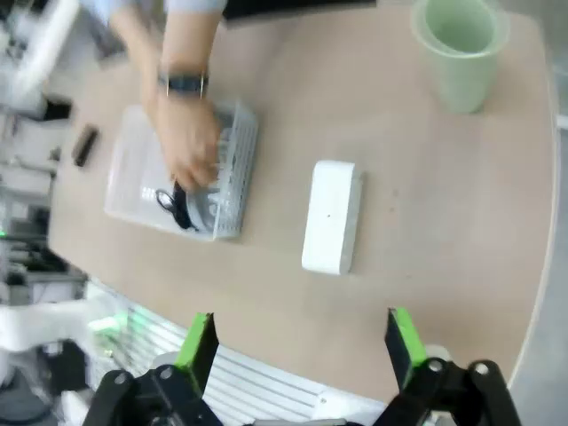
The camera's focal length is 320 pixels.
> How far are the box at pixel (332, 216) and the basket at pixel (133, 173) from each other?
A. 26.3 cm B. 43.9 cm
B. 43.9 cm
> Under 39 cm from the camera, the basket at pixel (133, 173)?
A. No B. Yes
A. No
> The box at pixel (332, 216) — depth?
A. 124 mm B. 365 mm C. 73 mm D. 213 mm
B. 365 mm
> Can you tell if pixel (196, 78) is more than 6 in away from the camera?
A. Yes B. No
A. Yes
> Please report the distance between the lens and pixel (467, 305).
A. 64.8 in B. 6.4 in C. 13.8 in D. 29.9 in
C. 13.8 in
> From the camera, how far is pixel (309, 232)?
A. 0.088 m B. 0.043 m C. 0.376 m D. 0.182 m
C. 0.376 m
